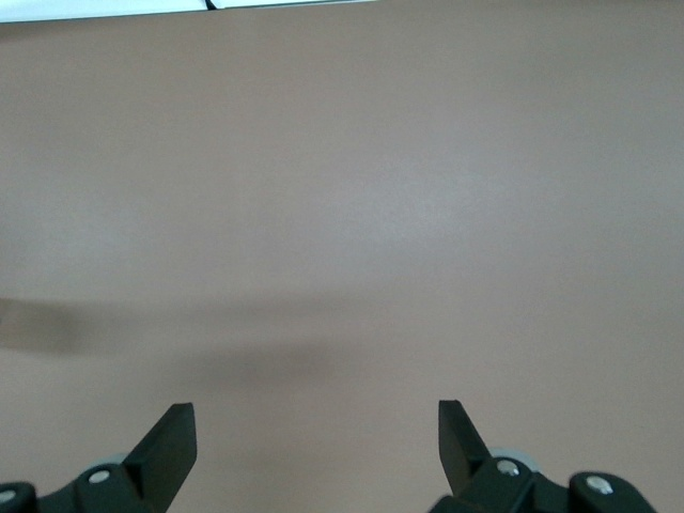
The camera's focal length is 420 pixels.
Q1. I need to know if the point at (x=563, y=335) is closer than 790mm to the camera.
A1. yes

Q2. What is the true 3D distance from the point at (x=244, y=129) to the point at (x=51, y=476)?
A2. roughly 585mm

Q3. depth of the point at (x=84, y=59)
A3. roughly 594mm

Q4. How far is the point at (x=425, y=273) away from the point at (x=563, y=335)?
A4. roughly 217mm

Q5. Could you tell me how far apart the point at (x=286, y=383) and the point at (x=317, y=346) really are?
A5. roughly 70mm

